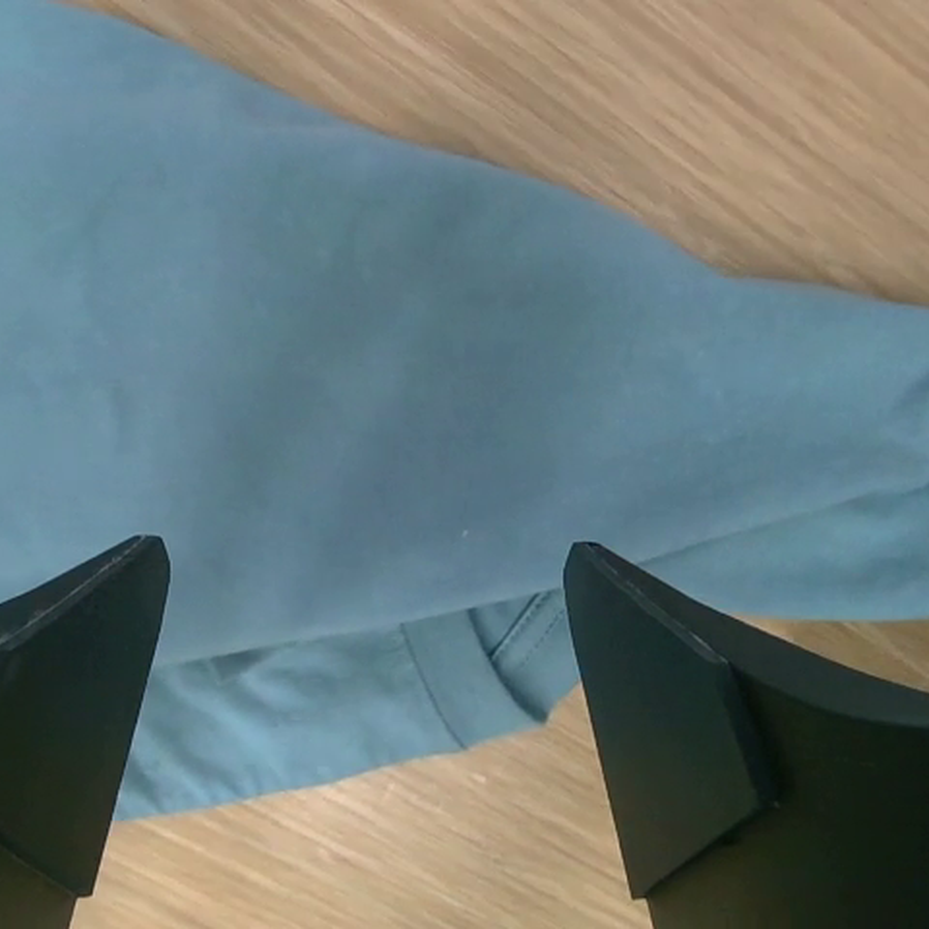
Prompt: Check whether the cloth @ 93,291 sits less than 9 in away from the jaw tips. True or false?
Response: True

